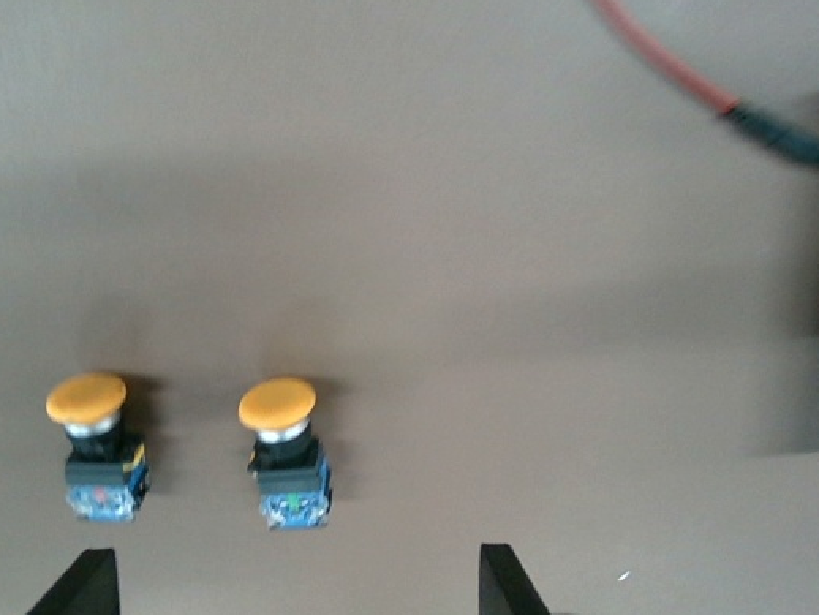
lateral correction for the yellow-capped button near (x=275, y=403) = left
jaw tips to the yellow-capped button near (x=275, y=403) forward along the tool axis (mm) = 144
EE-frame vertical error the yellow-capped button near (x=275, y=403) (mm; use signs: + is up) = 12
